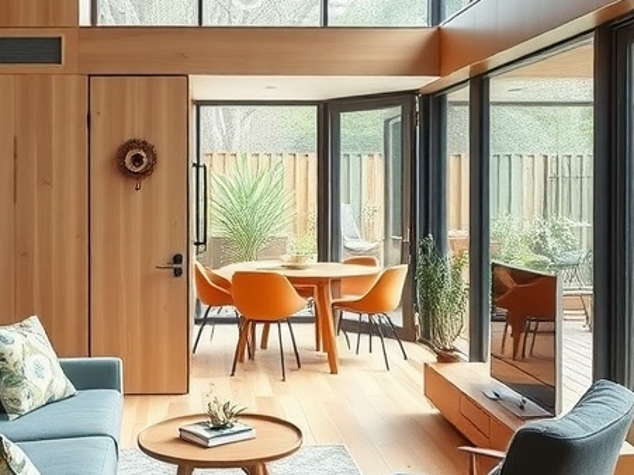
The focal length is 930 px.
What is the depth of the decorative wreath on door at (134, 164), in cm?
593.8
